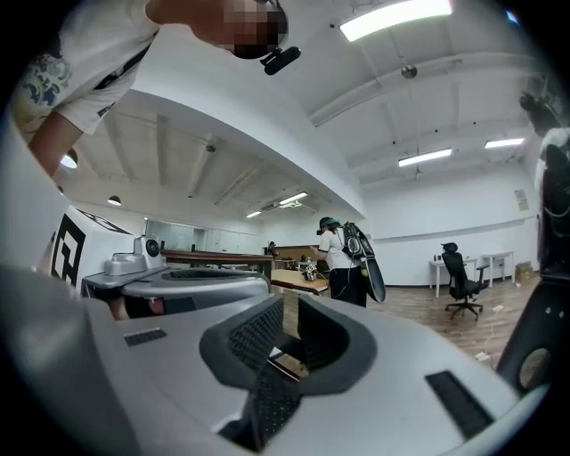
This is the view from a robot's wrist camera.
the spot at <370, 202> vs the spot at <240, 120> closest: The spot at <240, 120>.
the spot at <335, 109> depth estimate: 1.86 m.
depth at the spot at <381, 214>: 3.60 m.
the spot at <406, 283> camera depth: 2.91 m.
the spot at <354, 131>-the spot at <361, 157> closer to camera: The spot at <354, 131>.
